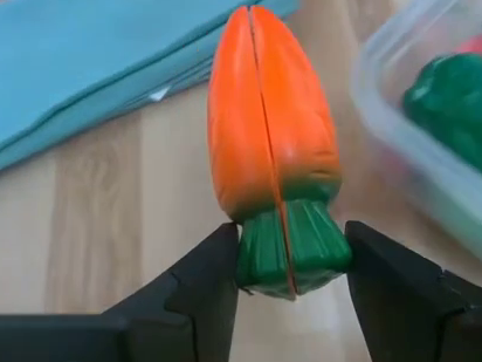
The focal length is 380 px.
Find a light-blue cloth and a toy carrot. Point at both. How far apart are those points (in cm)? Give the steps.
Light-blue cloth: pixel (1, 82), depth ≈ 20.6 cm
Toy carrot: pixel (272, 131), depth ≈ 9.7 cm
Difference across the image ≈ 14.8 cm
Depth difference = 20.6 - 9.7 = 10.9 cm
Total distance = √(difference across the image² + depth difference²) = √(14.8² + 10.9²) = 18.4 cm
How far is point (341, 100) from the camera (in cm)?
21.4
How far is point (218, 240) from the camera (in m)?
0.09
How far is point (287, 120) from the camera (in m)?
0.10
